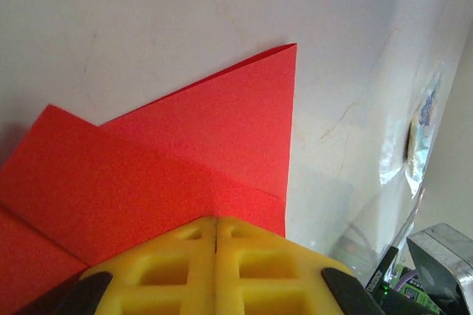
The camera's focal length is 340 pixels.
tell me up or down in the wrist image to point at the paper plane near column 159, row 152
up
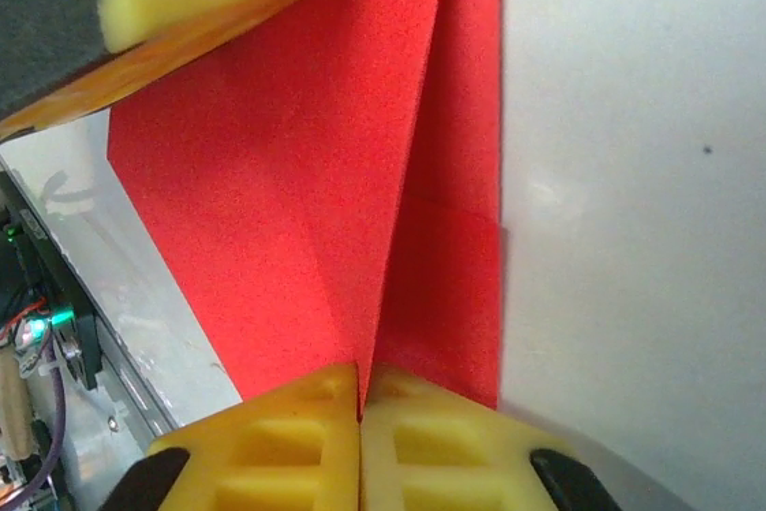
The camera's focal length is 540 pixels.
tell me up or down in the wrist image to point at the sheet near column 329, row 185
up
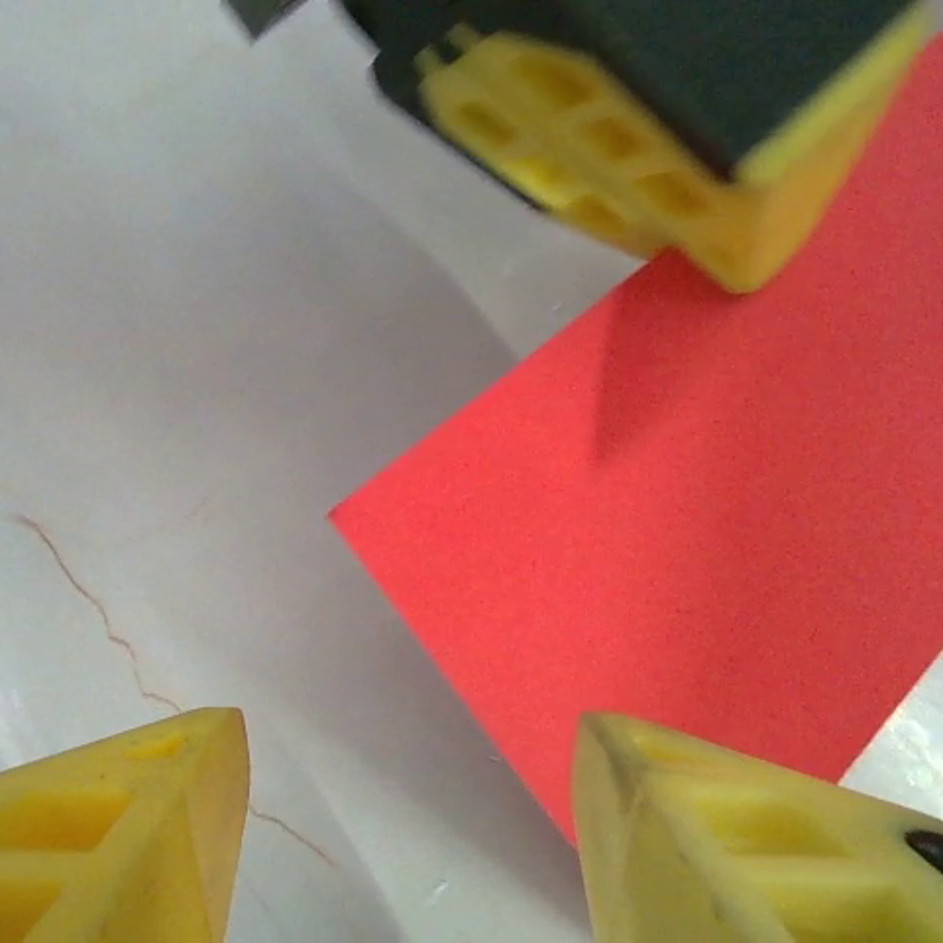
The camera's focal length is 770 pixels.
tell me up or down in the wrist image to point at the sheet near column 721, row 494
up
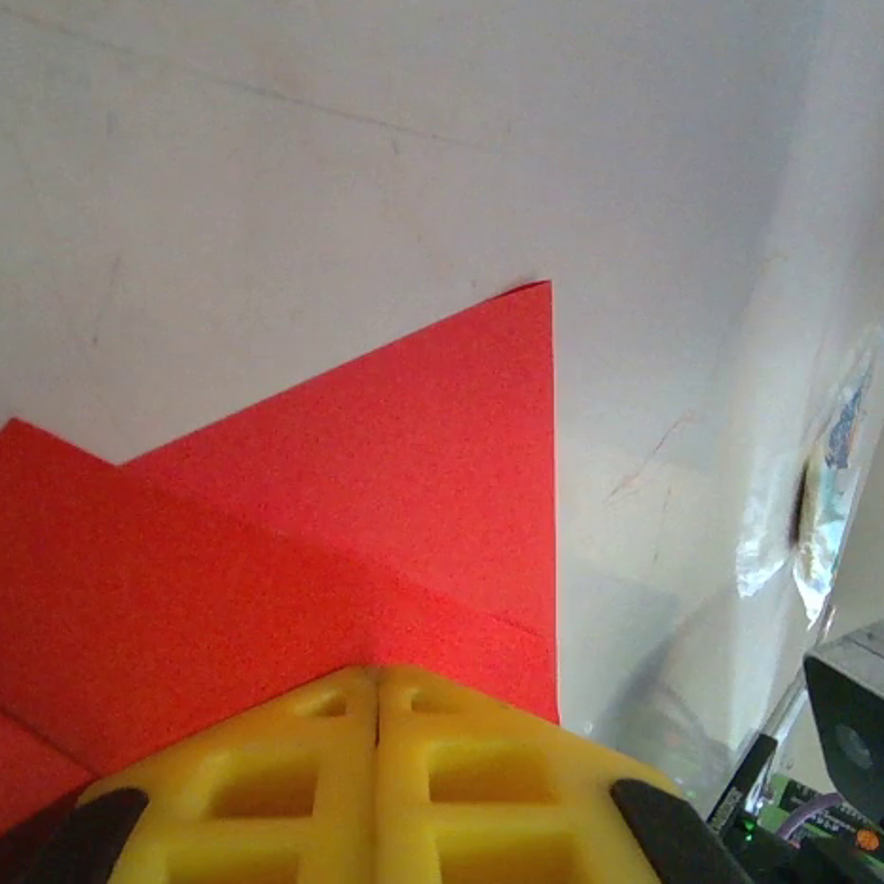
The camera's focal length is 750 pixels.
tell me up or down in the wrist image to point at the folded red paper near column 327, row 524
up
